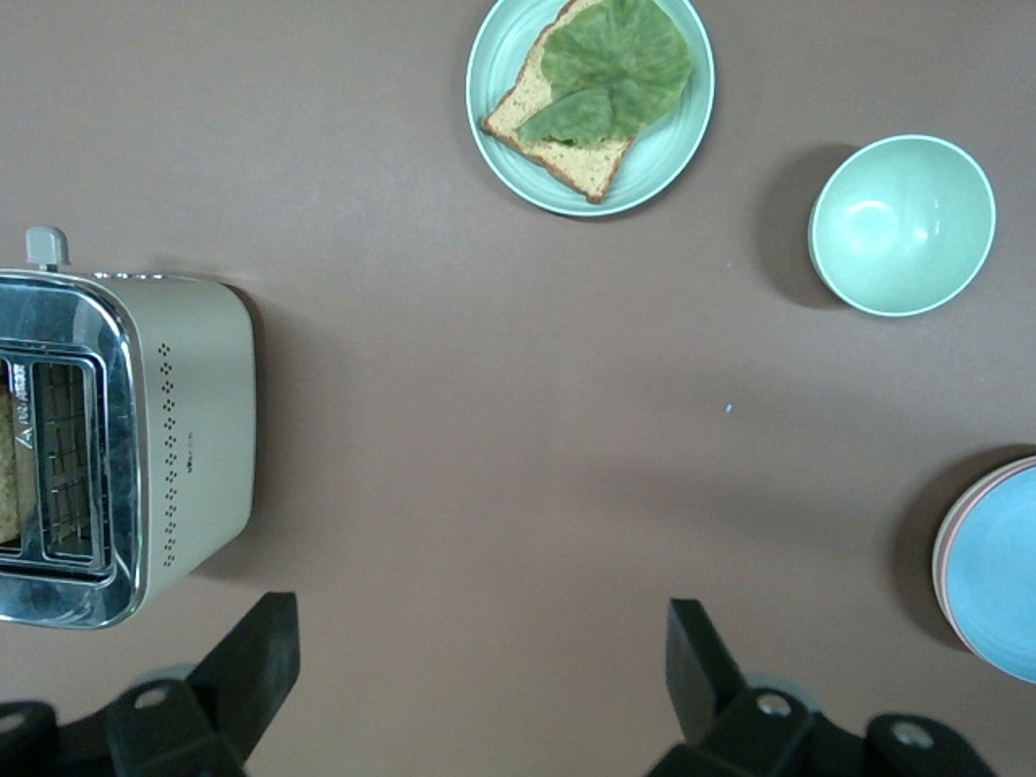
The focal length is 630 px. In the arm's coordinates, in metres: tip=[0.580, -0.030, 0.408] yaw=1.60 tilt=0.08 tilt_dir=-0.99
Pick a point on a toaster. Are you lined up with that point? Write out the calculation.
Toaster: at (127, 371)
Going straight down, the gripper lands at: (542, 405)
Gap right in the picture ≈ -0.265 m
Gap up in the picture ≈ 0.052 m
Picture right, in the arm's axes = (cos(yaw), sin(yaw)) = (cos(1.60), sin(1.60)) = (-0.029, 1.000)
Picture up, in the arm's axes = (-sin(yaw), cos(yaw)) = (-1.000, -0.029)
Move = gap right × picture right + gap up × picture up = -0.265 × (-0.029, 1.000) + 0.052 × (-1.000, -0.029) = (-0.044, -0.267) m
Target = tip + move = (0.580, -0.030) + (-0.044, -0.267) = (0.536, -0.297) m
Length of the move = √((-0.044)² + (-0.267)²) = 0.271 m
Lined up (within 0.02 m)? 0.271 ≥ 0.02, so no
